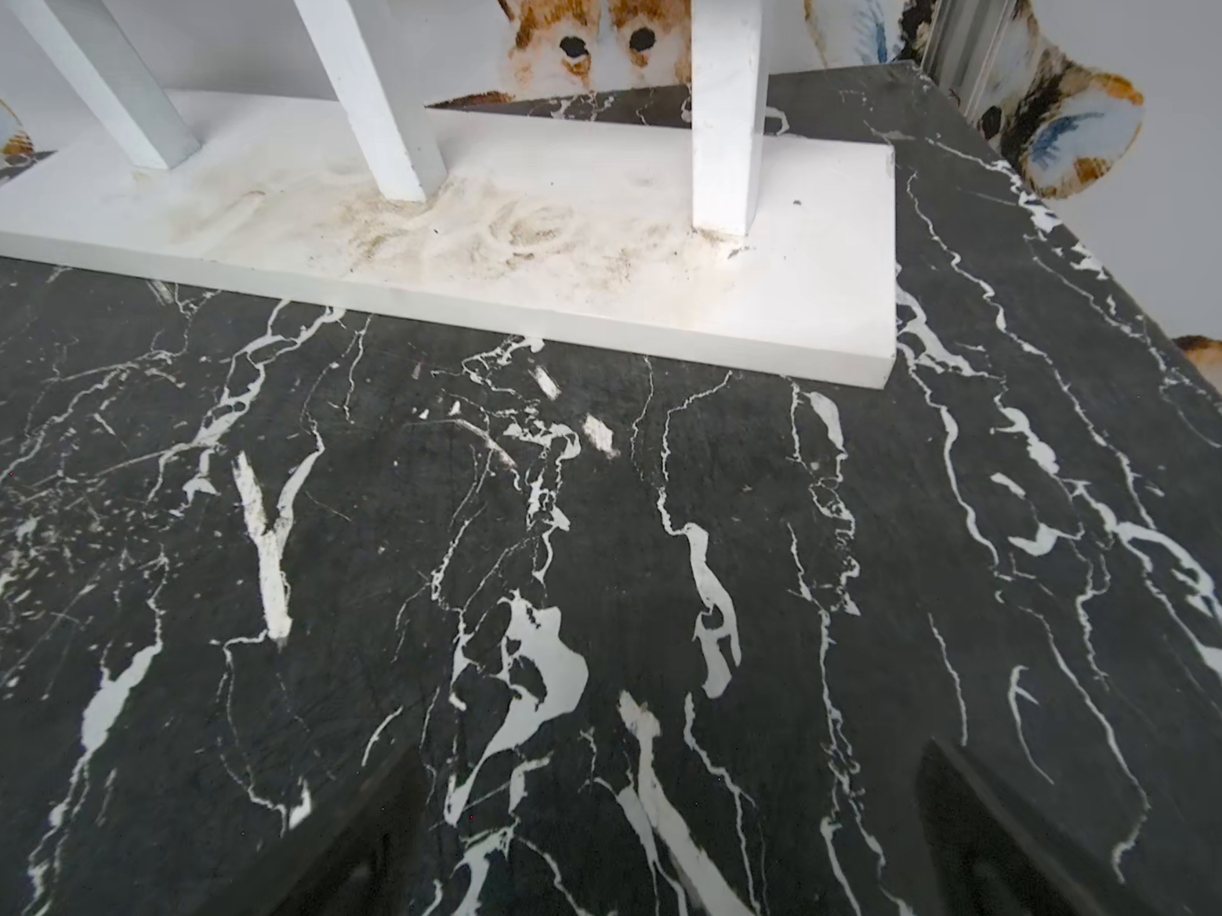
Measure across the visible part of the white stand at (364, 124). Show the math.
Actual span ≈ 40.7 cm
Opposite edges: (69, 80), (893, 203)
Span in pixels = sqrt((893 - 69)^2 + (203 - 80)^2) = 833 px
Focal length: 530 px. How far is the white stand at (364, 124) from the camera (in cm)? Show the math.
Distance = focal length * actual span / span in pixels = 530 * 40.7 / 833 = 25.9 cm
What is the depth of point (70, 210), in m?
0.28
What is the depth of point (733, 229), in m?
0.24
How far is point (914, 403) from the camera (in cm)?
20.7
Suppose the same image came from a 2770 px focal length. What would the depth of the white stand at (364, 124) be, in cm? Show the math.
Distance = focal length * actual span / span in pixels = 2770 * 40.7 / 833 = 135.3 cm
